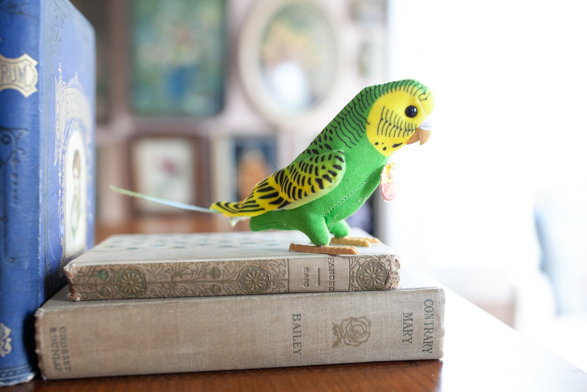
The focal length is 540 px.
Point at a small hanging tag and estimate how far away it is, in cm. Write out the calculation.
Pixel: (388, 183)
Opposite edges: (387, 163), (388, 200)
Span in pixels = √((388 - 387)² + (200 - 163)²) = 37 px
Actual span ≈ 1.9 cm
Distance = focal length × actual span / span in pixels = 540 × 1.9 / 37 = 27.7 cm
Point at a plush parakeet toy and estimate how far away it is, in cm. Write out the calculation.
Pixel: (335, 166)
Opposite edges: (250, 228), (431, 96)
Span in pixels = √((431 - 250)² + (228 - 96)²) = 224 px
Actual span ≈ 10.9 cm
Distance = focal length × actual span / span in pixels = 540 × 10.9 / 224 = 26.3 cm
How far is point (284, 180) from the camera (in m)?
0.267
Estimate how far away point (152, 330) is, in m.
0.240
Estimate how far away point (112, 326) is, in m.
0.238
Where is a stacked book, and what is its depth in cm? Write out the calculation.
Pixel: (231, 307)
Opposite edges: (34, 315), (442, 303)
Span in pixels = √((442 - 34)² + (315 - 303)²) = 408 px
Actual span ≈ 18.8 cm
Distance = focal length × actual span / span in pixels = 540 × 18.8 / 408 = 24.9 cm
